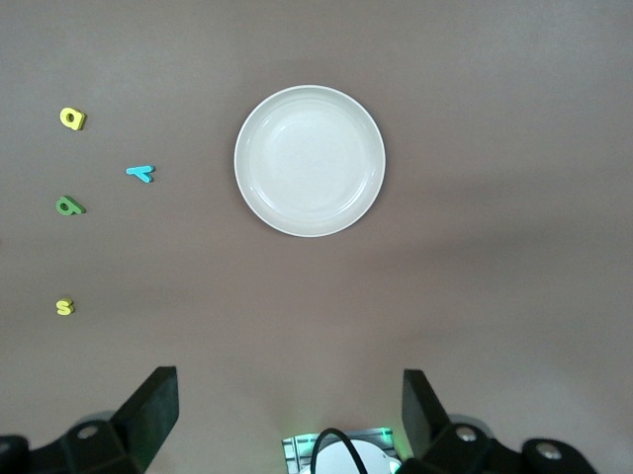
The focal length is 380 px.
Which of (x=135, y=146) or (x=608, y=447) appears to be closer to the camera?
(x=135, y=146)

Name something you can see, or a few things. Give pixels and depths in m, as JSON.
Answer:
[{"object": "beige plate", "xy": [310, 160], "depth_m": 0.522}]

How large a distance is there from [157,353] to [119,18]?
0.481m

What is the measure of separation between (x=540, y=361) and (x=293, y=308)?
42.3cm

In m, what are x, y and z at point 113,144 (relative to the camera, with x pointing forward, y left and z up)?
(0.513, 0.278, 0.127)

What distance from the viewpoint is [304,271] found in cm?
57.6

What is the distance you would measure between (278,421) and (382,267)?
1.094ft

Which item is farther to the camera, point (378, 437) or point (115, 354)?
point (378, 437)

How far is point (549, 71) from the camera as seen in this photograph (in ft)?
1.622

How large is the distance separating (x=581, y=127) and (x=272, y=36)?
430 mm

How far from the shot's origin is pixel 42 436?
663 mm

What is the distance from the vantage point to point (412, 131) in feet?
1.690

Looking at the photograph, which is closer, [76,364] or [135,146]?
[135,146]

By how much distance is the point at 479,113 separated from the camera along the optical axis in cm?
50.9

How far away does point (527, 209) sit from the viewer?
552 millimetres

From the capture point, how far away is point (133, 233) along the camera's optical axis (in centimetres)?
55.3

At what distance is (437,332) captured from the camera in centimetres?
61.2

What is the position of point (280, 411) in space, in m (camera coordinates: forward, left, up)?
(0.656, 0.066, -0.298)
